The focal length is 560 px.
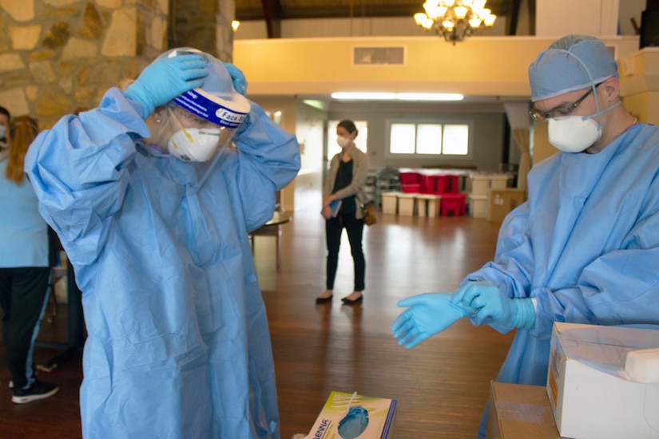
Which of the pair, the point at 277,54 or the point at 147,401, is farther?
the point at 277,54

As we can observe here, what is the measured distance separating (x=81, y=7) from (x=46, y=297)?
183 centimetres

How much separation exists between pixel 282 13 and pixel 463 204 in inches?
231

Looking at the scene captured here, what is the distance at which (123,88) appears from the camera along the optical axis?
1.67m

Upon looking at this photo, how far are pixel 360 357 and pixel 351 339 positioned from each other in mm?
315

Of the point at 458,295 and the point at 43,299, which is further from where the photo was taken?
the point at 43,299

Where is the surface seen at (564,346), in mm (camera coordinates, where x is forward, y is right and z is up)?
(1023, 428, -232)

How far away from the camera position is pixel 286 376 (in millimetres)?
3178

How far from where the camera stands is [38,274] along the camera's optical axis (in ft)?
9.04

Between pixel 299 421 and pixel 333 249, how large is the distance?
2.08m

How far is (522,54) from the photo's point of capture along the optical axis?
9023mm

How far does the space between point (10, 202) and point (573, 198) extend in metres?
2.51

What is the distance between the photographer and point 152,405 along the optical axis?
48.7 inches

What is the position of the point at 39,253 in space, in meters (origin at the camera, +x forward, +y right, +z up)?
(2.71, -1.40, -0.16)

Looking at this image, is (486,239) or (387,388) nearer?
(387,388)

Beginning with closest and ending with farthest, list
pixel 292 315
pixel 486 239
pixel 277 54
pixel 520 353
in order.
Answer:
pixel 520 353 < pixel 292 315 < pixel 486 239 < pixel 277 54

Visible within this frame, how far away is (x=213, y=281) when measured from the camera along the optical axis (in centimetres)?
143

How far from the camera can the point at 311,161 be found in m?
12.5

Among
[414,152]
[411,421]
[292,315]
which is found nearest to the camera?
[411,421]

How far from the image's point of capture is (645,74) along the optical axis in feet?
23.3

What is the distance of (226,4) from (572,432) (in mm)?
4143

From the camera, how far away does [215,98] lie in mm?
1359

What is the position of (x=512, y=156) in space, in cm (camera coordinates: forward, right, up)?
(1318, 430, 149)
